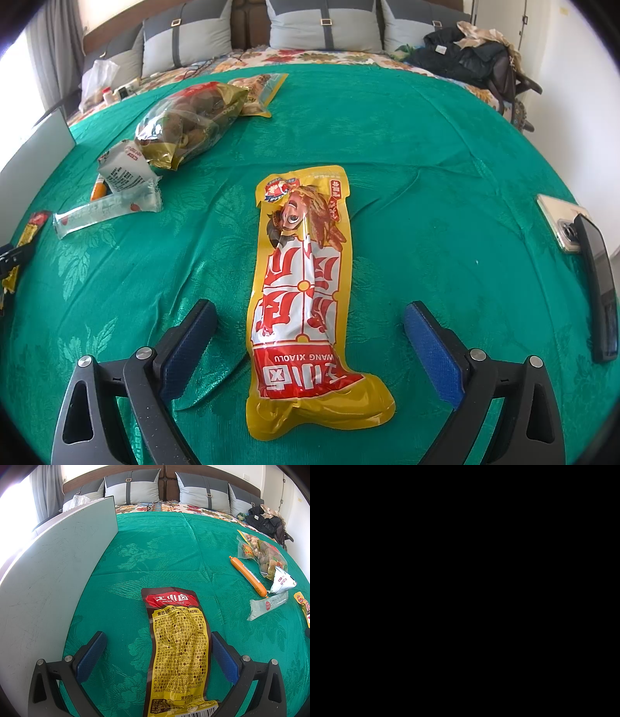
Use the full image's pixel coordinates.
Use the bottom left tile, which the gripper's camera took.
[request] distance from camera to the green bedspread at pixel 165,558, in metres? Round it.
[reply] Maybe 0.19 m.
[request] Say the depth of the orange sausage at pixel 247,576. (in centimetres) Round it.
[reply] Somewhere near 16 cm.
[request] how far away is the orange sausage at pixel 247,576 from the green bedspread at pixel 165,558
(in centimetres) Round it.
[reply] 15 cm or so.
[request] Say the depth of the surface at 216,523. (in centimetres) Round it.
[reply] About 33 cm from the camera.
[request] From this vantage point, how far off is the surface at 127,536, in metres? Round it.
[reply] Looks like 0.24 m.
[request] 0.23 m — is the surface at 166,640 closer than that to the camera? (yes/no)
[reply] yes
